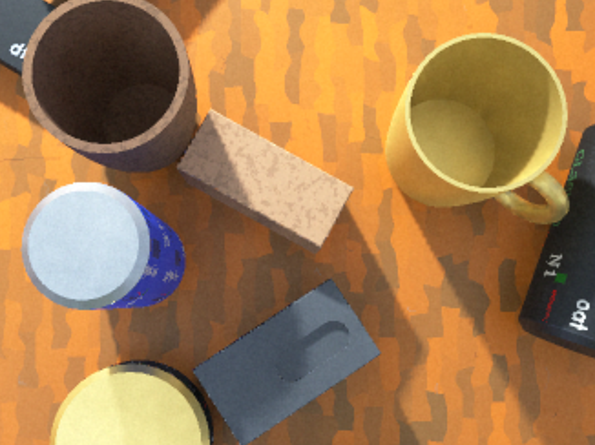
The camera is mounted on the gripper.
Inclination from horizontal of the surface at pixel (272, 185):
0 deg
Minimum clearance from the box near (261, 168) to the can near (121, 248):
0.027 m
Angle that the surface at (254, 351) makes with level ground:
0 deg
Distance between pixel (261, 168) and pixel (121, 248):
0.109 m
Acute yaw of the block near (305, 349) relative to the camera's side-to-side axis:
34 deg
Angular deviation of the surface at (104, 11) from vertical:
1 deg
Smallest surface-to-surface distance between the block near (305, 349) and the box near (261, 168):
0.016 m
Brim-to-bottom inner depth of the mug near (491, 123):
0.092 m
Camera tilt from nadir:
6 deg
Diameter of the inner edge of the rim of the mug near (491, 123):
0.073 m
